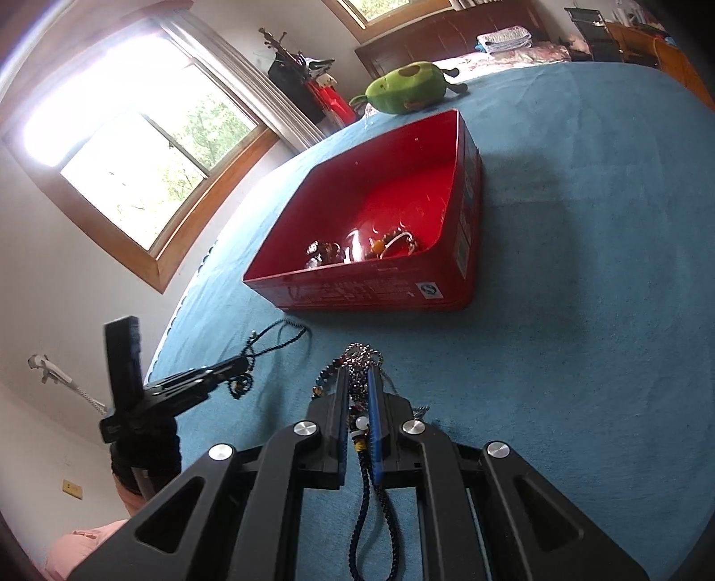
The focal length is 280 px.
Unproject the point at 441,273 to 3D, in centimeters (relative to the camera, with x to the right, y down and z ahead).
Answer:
(5.5, -2.1, 17.0)

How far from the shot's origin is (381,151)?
0.334 meters

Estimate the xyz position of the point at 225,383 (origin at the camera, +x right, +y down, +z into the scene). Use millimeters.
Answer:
(-184, 110, 345)

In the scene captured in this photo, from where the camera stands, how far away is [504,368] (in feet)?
0.521

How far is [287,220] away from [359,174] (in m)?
0.129

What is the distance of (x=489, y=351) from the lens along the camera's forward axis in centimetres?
17.1

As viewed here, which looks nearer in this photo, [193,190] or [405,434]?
[405,434]

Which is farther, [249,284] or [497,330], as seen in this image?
[249,284]

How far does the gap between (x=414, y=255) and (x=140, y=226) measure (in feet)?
5.678

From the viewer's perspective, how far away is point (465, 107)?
0.369 m

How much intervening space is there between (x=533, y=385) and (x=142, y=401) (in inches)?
12.02

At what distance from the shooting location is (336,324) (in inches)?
10.81

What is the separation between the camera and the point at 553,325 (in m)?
0.150

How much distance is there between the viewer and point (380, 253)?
0.285 metres

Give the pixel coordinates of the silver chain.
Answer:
[360, 357]

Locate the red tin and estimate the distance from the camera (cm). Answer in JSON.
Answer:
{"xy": [464, 250], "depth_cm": 18.7}

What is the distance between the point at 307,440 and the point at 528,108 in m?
0.473

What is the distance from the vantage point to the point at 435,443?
6.9cm
